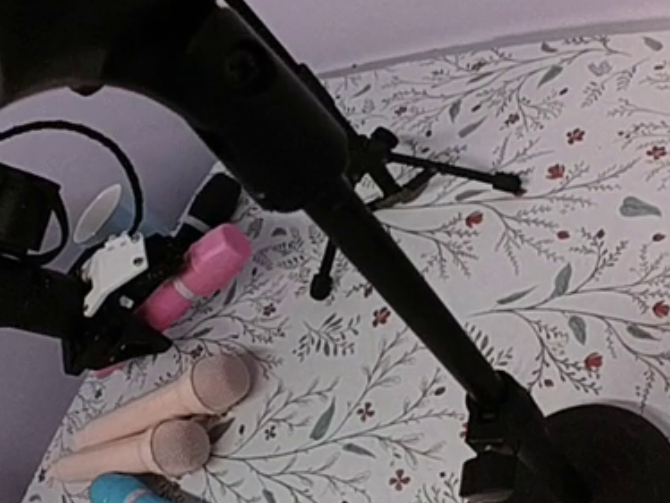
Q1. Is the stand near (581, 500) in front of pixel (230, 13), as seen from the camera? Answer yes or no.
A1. no

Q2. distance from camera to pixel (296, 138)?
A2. Estimated at 12.0 centimeters.

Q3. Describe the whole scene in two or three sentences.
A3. Several microphone-like objects in different colours lie on the left side of a white surface printed with red flowers and grey-green leaves. A black stand with thin legs sits near the back, and a large black arm or pole crosses the view diagonally in front. A plain pale purple wall is behind the surface.

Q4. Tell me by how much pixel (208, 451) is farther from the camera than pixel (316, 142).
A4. Roughly 34.8 centimeters farther from the camera.

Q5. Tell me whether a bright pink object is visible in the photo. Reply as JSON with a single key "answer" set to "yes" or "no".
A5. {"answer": "yes"}

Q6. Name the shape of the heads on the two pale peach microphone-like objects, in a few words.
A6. Rounded, ball-like

